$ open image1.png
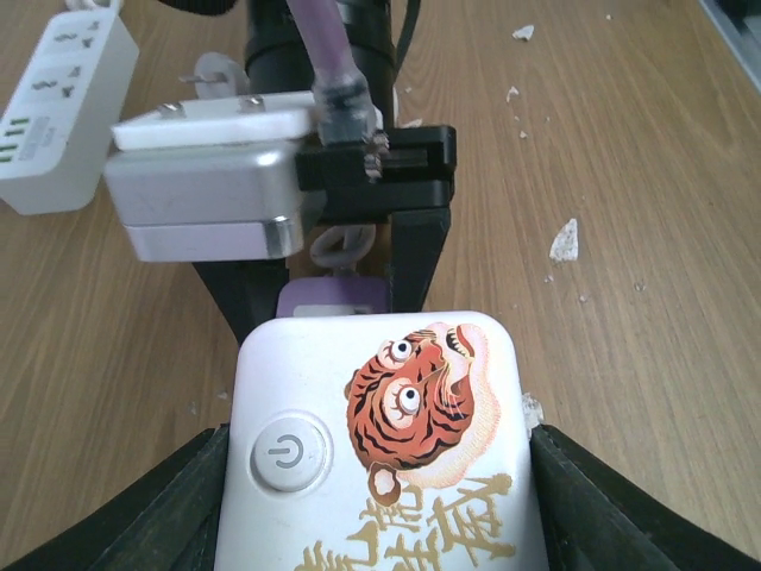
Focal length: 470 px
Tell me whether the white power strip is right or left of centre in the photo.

left

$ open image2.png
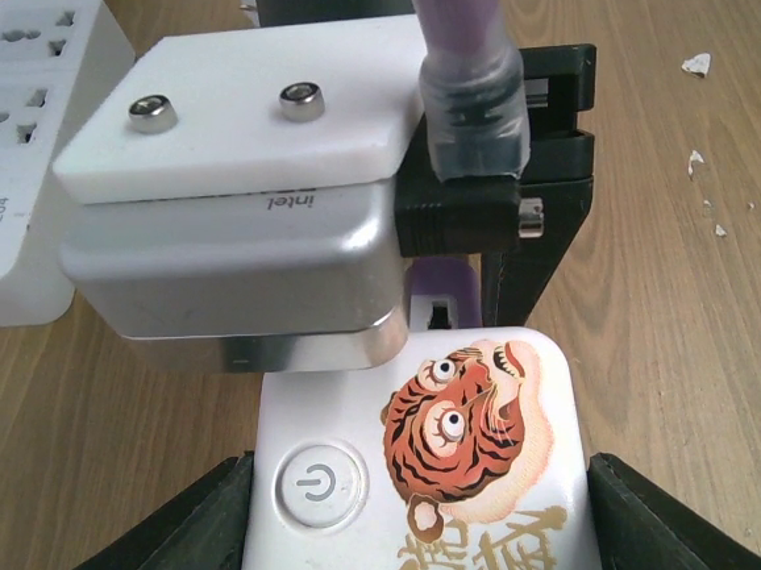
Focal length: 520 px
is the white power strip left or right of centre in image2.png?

left

